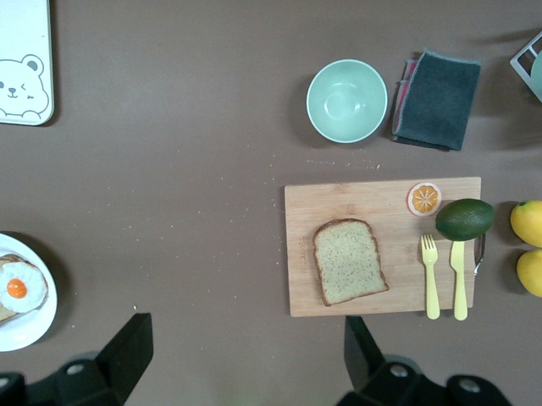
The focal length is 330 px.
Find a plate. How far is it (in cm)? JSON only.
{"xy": [21, 330], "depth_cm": 59.0}
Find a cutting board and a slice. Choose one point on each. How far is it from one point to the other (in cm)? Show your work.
Cutting board: pixel (377, 203), depth ~ 55.2 cm
Slice: pixel (347, 257), depth ~ 55.2 cm
Offset across the image ~ 10.4 cm
Depth offset = 55.2 - 55.2 = 0.0 cm
Distance = sqrt(offset across the image**2 + depth offset**2) = sqrt(10.4**2 + 0.0**2) = 10.4 cm
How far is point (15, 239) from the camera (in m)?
0.547
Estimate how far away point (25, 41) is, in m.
0.517
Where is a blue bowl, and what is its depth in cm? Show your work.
Pixel: (347, 96)
Opposite edges: (347, 59), (347, 142)
Size in the image = 142 - 59 = 83 px
Actual size ~ 12.1 cm
Distance from the camera = focal length * actual size / size in the image = 330 * 12.1 / 83 = 48.1 cm
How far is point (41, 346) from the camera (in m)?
0.621
